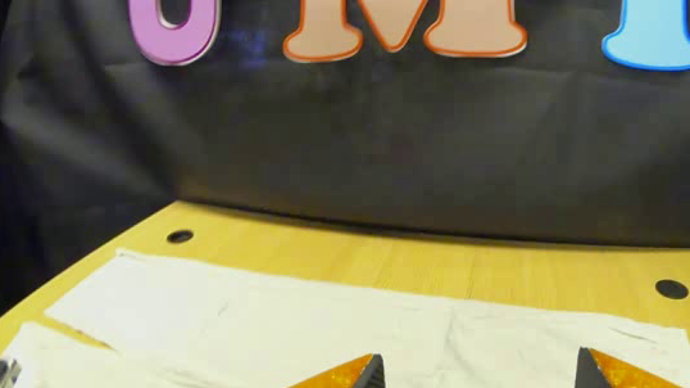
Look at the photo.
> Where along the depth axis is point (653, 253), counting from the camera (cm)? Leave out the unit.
53.2
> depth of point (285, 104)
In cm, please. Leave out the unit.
61.9
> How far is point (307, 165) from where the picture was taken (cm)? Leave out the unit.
66.0
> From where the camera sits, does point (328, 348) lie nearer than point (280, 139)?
yes
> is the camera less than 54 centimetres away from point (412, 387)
yes
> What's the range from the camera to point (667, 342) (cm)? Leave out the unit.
34.5
